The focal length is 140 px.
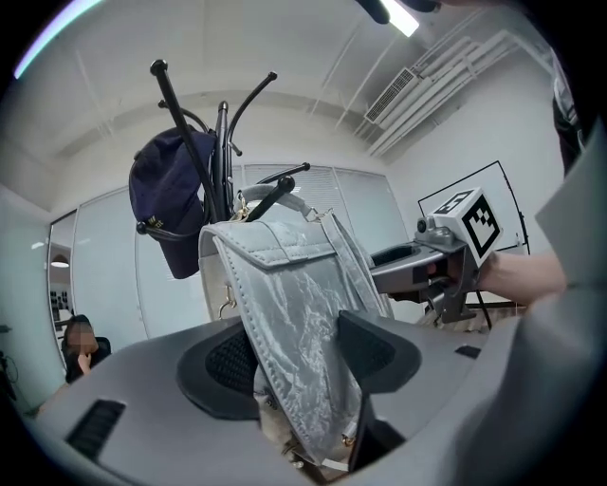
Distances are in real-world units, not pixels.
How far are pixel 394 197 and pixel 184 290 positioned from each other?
2823mm

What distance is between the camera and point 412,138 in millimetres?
1691

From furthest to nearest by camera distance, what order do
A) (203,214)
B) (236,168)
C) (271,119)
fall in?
(271,119), (236,168), (203,214)

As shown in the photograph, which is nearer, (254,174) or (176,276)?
(176,276)

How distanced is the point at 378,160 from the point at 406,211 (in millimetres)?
954

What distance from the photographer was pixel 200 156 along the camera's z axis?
15.6cm

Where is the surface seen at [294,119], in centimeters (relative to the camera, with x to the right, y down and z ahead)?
(-12.9, -175.2, 165.4)

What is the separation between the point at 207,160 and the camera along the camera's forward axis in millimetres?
201

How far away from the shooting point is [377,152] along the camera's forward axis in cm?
196.0

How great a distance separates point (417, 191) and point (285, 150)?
78.61 inches

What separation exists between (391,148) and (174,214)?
9.897ft

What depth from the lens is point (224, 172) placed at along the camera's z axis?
0.712 feet

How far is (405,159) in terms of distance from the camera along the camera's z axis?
1867 mm

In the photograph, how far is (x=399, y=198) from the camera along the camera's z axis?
2.012 meters

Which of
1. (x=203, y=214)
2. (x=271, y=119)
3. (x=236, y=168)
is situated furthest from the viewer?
(x=271, y=119)

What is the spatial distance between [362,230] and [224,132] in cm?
162.2

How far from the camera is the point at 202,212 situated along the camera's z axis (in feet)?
0.644

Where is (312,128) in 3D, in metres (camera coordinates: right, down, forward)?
(0.126, -1.622, 1.716)

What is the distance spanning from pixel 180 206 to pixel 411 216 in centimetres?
257.0

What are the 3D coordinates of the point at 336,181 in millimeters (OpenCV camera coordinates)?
(394, -739, 1633)

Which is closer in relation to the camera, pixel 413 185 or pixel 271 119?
pixel 271 119

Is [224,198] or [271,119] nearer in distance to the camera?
[224,198]

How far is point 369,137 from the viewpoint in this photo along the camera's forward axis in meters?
2.042
